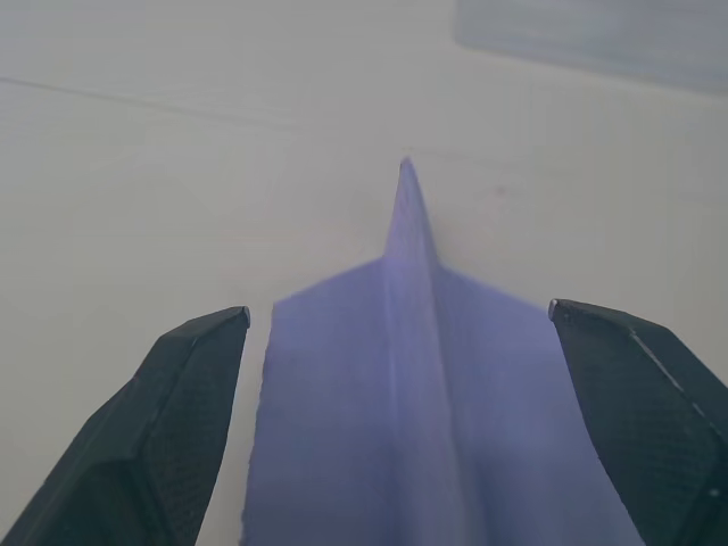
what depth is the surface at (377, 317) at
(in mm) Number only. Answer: 127
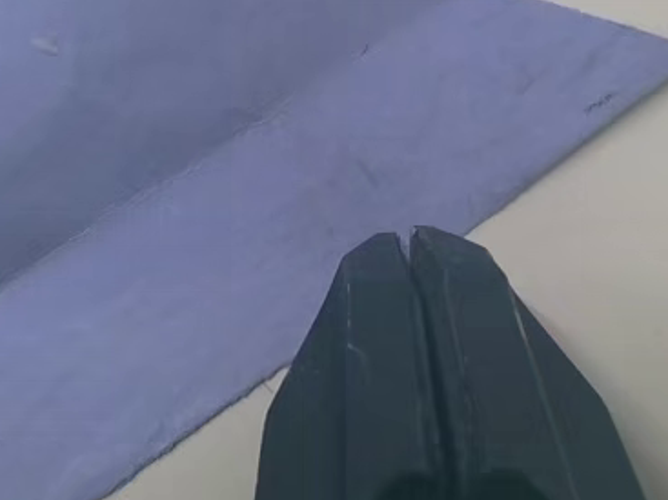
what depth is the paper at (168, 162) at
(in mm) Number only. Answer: 116
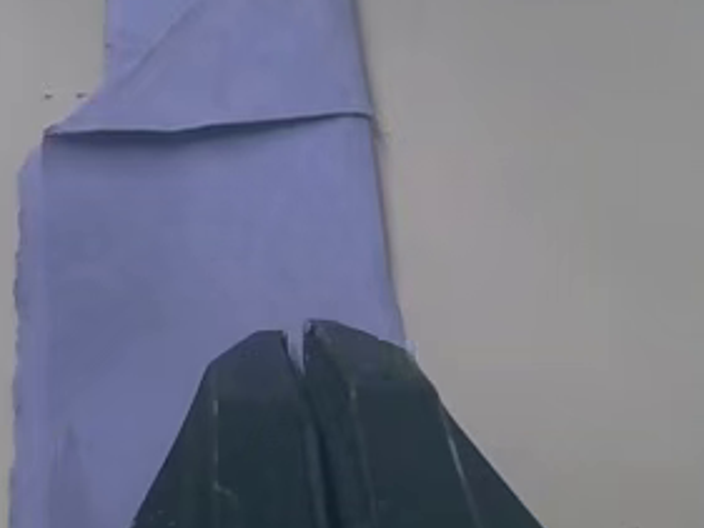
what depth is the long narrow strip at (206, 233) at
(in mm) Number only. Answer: 111
